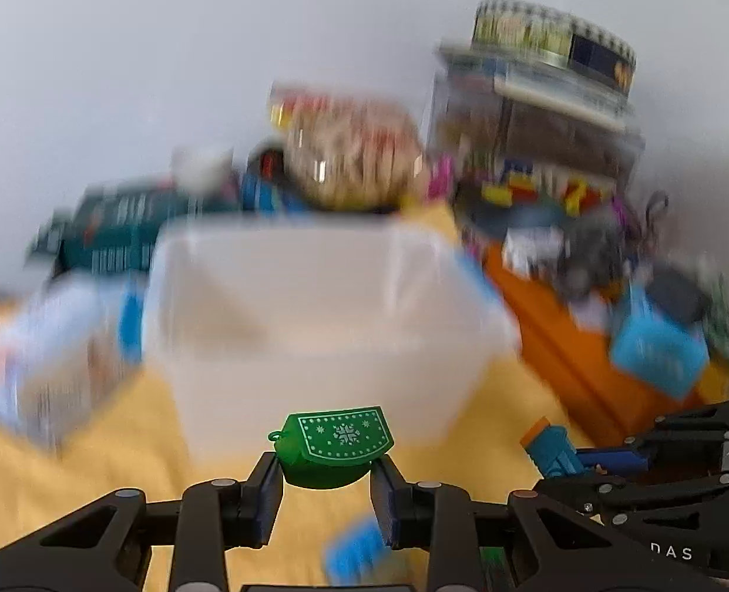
Distance, pixel <543, 92> to pixel <201, 423>?
A. 262 mm
B. 380 mm
C. 551 mm
Answer:
C
Distance, pixel <123, 127> to pixel <193, 49>?
A. 89 mm
B. 173 mm
Answer:
B
Distance, pixel <647, 503> to pixel <672, 402>?
A. 2022 mm
B. 563 mm
C. 1067 mm
D. 297 mm
Answer:
D
Can you tell how far pixel <672, 402> is from the camera?
A. 81 mm
B. 38 mm
C. 367 mm
D. 173 mm
Answer:
C
What's the camera depth reading for pixel <201, 423>?
A. 293 mm
B. 137 mm
Answer:
A
Is the camera more than 500 mm away from pixel <123, 127>?
A. No
B. Yes
Answer:
B
For this image, is pixel <430, 110> less than 1000 mm away from the camera?
A. No
B. Yes
Answer:
B
